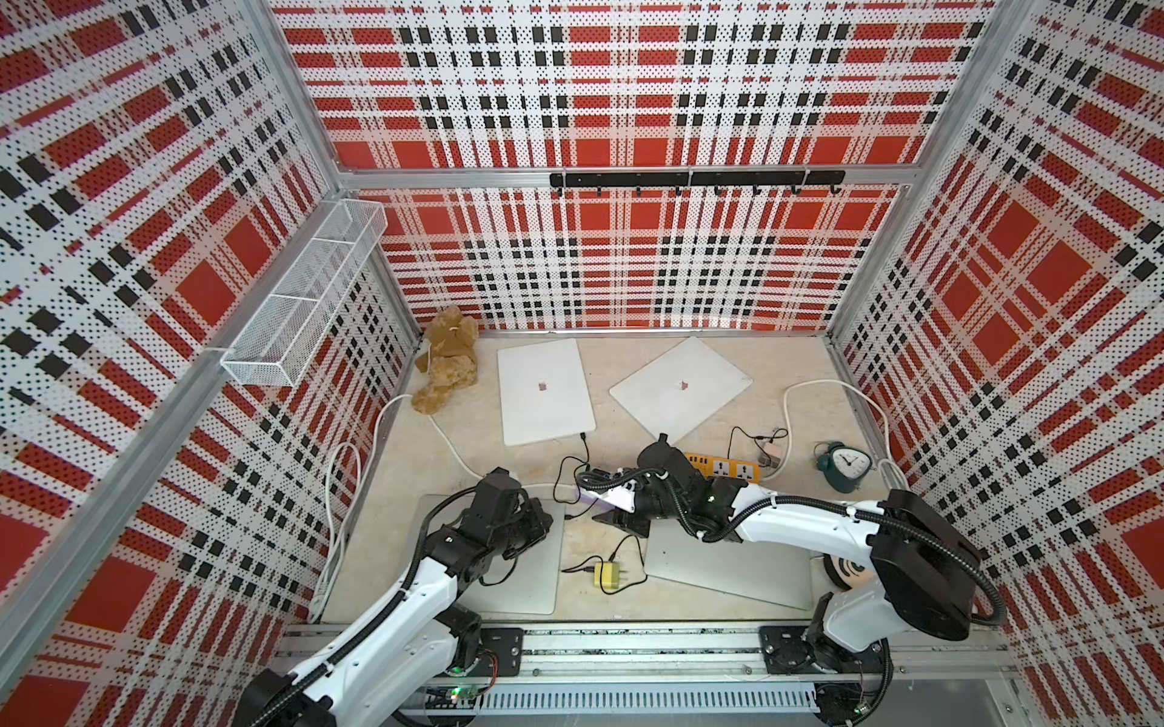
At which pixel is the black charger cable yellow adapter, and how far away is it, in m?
(607, 575), 0.809 m
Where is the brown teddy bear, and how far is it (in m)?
(450, 361), 0.971 m
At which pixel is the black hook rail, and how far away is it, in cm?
(679, 180), 89.6 cm
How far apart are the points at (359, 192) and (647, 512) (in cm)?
88.1
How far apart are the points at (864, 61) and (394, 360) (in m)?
1.21
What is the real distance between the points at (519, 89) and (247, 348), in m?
0.62
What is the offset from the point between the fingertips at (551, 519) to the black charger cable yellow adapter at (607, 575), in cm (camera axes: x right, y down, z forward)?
10.5, 9.1, -3.2
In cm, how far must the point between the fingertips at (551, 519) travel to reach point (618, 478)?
17.5
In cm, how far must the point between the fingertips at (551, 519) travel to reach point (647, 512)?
22.6
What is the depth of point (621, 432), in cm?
103.0
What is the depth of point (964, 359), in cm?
83.2
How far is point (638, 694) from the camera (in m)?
0.87
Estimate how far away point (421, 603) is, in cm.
52.3
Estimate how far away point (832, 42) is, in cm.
75.2
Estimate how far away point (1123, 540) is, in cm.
58.2
